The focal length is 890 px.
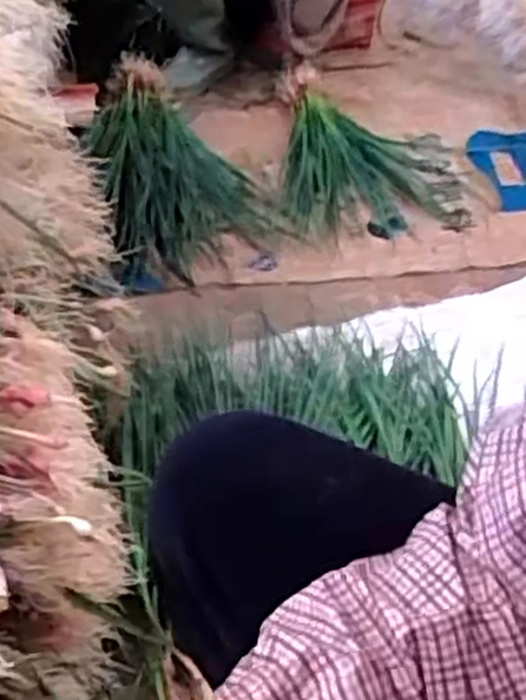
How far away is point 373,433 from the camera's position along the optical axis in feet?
3.591

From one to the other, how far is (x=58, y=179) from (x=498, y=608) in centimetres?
64.4

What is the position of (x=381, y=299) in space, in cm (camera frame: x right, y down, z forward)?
(17.6, -7.4, 133.7)

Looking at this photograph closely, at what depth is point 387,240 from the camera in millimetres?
1448

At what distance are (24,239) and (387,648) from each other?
0.511m

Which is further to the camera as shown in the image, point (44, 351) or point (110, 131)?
point (110, 131)

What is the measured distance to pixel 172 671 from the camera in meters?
0.859

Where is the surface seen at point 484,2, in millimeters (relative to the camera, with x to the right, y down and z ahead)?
(474, -743, 1956)

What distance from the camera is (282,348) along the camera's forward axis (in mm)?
1249

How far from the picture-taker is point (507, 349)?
126.2 centimetres

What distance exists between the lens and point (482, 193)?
1520 millimetres

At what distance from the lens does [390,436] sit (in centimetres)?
109.5

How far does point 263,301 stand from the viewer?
4.433 ft

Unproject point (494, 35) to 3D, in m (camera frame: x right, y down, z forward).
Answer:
(0.488, -0.661, 1.920)

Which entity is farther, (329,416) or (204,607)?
(329,416)

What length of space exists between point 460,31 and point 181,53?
640 millimetres

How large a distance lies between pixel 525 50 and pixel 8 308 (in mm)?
1390

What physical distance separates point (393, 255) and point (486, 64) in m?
0.669

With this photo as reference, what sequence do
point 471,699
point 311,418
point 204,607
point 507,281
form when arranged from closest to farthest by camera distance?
point 471,699
point 204,607
point 311,418
point 507,281

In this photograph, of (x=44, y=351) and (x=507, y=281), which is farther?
(x=507, y=281)

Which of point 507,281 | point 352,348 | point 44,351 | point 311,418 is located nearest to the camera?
point 44,351

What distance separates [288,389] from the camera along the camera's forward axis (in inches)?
45.26

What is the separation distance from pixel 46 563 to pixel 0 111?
35.9 centimetres
